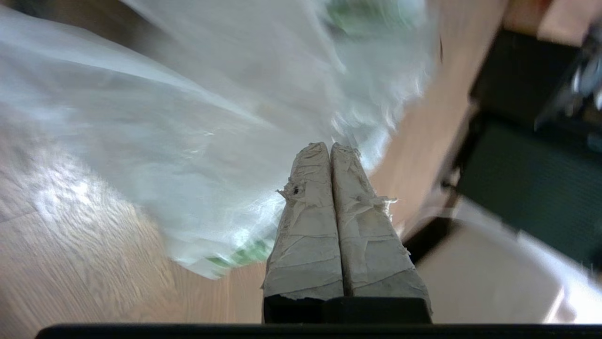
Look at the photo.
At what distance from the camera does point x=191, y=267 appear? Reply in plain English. Relative to the camera, point x=191, y=267 sits at a depth of 0.649 meters.
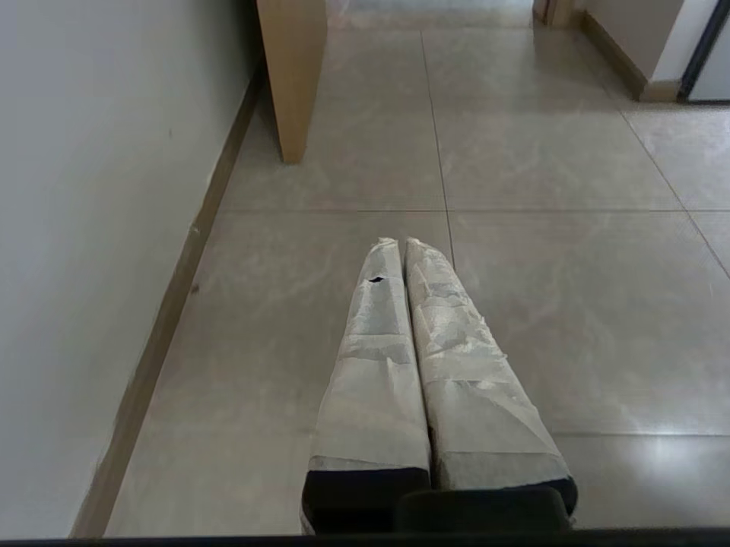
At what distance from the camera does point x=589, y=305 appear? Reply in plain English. Relative to the camera, point x=589, y=305 sits at a depth of 1.060 meters.
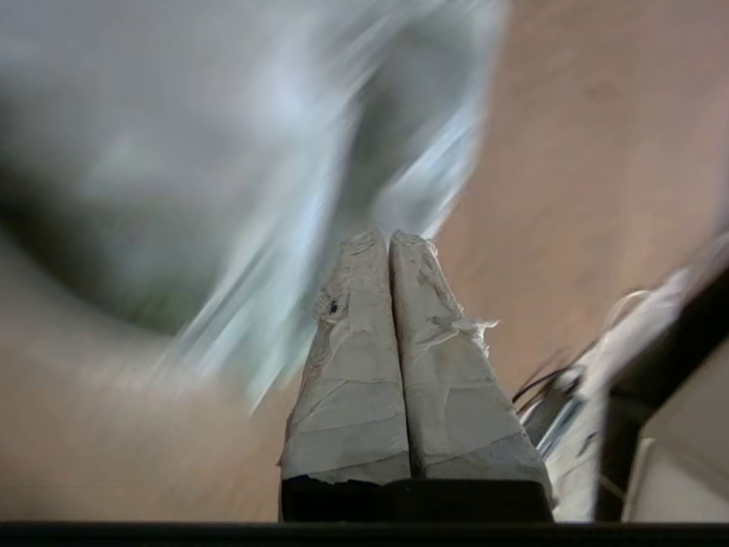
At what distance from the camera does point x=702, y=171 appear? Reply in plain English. Relative to the camera, point x=702, y=171 sits at a depth of 1.048 meters.
